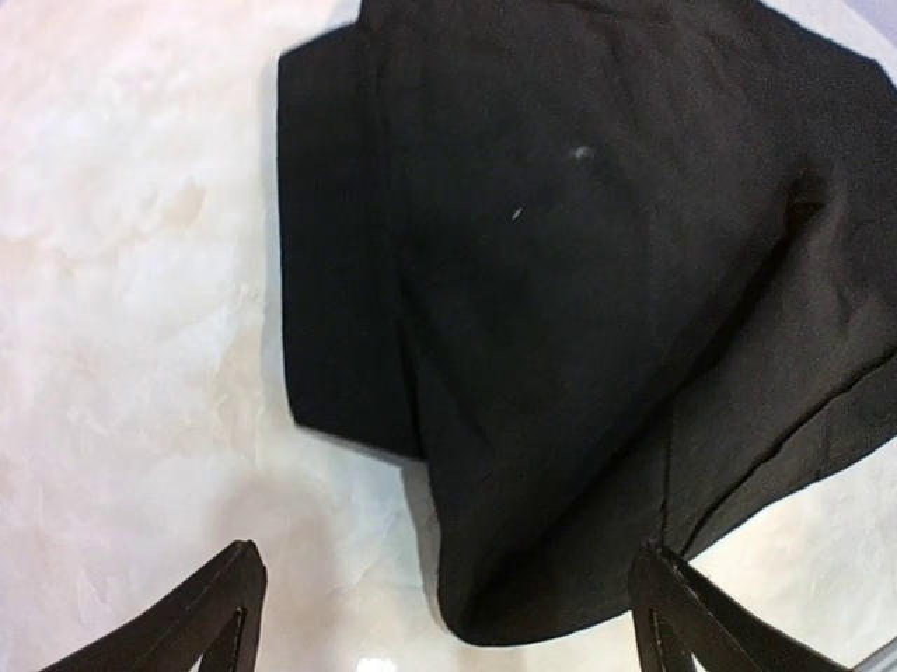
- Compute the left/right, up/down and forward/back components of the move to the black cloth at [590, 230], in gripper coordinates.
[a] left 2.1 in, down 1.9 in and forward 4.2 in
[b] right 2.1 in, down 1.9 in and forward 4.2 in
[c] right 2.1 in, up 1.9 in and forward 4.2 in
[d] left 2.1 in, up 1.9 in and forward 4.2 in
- [c] right 2.1 in, up 1.9 in and forward 4.2 in
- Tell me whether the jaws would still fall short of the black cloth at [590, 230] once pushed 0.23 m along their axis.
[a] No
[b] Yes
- [a] No
